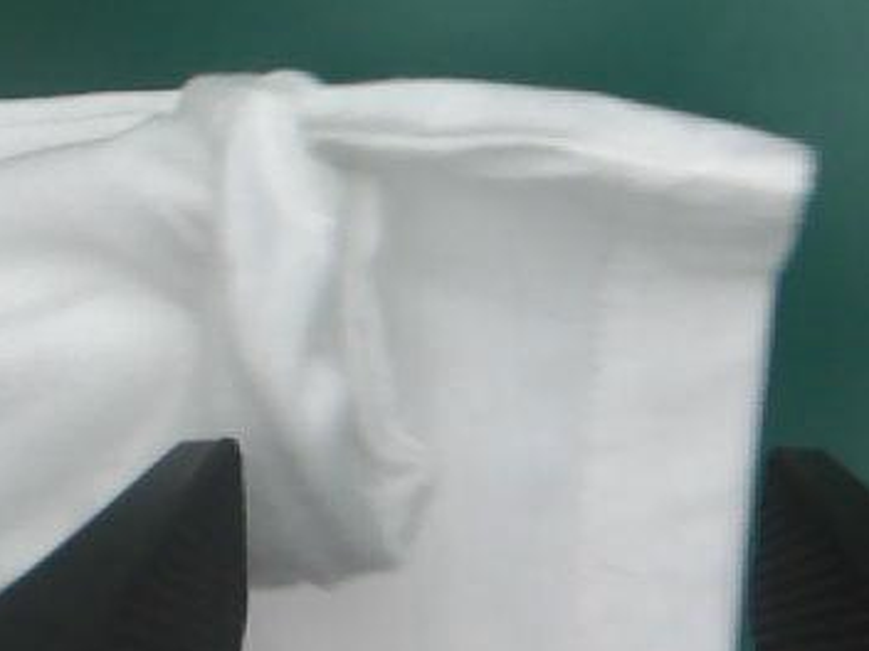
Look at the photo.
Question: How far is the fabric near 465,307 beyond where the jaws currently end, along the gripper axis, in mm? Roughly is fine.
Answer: 57mm

